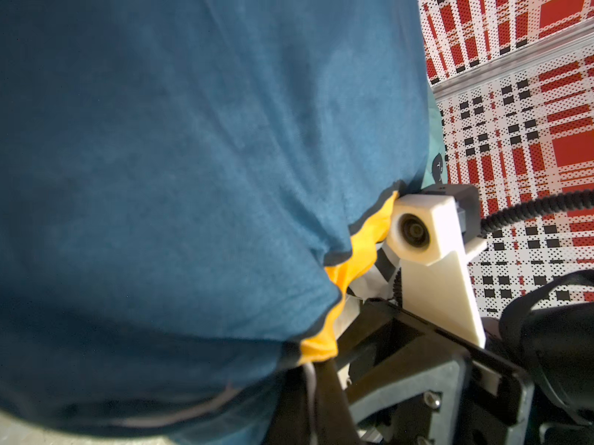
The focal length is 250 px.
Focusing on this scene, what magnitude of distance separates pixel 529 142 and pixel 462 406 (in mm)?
767

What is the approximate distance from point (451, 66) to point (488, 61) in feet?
0.308

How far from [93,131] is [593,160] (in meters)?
0.870

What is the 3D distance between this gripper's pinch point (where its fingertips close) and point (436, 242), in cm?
7.5

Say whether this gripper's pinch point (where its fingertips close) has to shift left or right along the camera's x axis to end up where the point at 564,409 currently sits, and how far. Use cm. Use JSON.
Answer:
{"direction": "right", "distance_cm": 15.1}

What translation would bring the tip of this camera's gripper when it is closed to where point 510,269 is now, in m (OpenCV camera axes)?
(0.537, 0.063, 0.513)

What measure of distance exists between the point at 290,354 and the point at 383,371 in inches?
2.49

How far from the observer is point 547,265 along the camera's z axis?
56.3 centimetres

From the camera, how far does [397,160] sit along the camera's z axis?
0.110 m

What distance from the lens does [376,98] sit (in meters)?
0.087

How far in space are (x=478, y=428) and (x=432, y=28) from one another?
758 mm

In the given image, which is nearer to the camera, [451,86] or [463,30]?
[463,30]

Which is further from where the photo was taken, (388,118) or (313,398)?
(388,118)

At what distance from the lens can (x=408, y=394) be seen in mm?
111

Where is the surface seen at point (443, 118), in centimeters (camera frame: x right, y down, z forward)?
(46.6, -30.9, 76.6)

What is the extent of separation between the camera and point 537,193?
0.592 m

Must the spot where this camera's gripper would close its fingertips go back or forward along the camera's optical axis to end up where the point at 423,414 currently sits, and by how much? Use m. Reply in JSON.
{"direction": "forward", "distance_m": 0.023}

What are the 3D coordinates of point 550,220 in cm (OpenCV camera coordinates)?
(60.7, -0.4, 57.0)

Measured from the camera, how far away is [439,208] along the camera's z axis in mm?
104

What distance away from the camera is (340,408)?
63mm

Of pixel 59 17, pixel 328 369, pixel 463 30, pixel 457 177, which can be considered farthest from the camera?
pixel 457 177

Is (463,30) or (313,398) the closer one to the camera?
(313,398)

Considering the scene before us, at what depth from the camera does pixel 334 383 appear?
2.84 inches

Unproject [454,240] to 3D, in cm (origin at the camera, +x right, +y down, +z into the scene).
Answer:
(7.4, 0.8, 11.4)

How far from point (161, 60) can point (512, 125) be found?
87.9 centimetres

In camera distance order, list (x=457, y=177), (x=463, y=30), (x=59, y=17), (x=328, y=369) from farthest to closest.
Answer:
(x=457, y=177)
(x=463, y=30)
(x=328, y=369)
(x=59, y=17)

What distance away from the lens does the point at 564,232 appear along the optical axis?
0.550m
